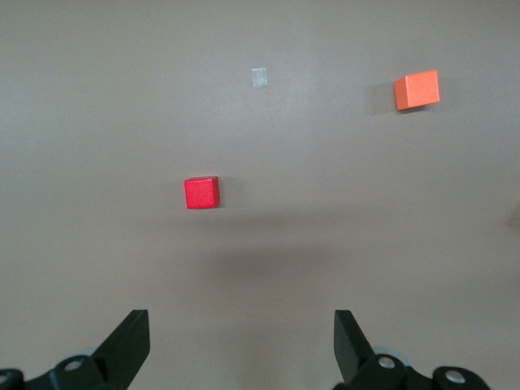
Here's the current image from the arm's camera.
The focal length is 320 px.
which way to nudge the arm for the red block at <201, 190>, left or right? left
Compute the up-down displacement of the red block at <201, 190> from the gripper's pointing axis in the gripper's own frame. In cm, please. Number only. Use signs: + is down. -4
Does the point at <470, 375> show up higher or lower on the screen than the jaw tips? lower
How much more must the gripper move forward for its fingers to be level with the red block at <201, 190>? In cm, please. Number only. 35
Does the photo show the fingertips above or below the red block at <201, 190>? below
